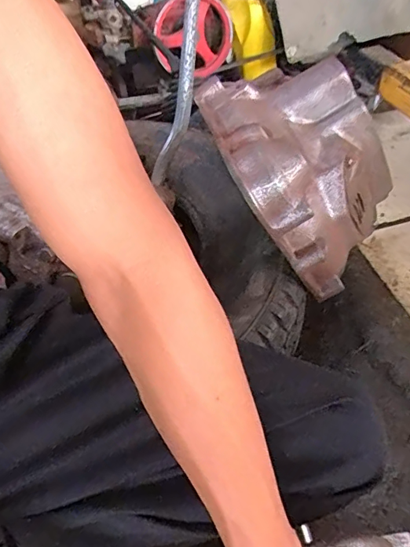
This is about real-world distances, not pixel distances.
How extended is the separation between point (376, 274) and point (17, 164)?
73.4 centimetres

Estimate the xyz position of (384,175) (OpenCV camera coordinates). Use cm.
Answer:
(25.9, -14.2, 67.3)

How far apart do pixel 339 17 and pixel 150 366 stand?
113.5cm

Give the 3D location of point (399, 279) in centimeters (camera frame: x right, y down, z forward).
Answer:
(34.7, 1.0, 83.6)

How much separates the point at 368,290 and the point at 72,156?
66.6 cm

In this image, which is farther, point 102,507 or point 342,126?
point 342,126

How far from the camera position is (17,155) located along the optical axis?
8.92 inches

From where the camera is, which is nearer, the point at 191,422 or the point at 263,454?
the point at 191,422

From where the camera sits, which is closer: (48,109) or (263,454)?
(48,109)

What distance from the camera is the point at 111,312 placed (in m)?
0.27

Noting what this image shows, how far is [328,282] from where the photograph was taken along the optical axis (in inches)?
25.53

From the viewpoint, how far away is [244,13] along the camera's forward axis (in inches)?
45.36

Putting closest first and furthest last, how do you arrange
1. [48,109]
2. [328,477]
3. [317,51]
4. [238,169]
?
[48,109] < [328,477] < [238,169] < [317,51]

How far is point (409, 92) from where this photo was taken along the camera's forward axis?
3.239 feet

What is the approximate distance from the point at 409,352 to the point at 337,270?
0.583 ft

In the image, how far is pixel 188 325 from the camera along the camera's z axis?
0.26 meters

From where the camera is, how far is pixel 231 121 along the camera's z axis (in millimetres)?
573

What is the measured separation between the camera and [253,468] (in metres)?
0.29

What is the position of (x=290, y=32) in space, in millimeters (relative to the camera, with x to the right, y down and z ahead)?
(200, -565, 1081)

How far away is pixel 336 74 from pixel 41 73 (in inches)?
17.69

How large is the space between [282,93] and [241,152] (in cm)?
12.7

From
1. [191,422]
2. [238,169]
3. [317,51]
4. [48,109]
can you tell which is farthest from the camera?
[317,51]

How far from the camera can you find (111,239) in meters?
0.24
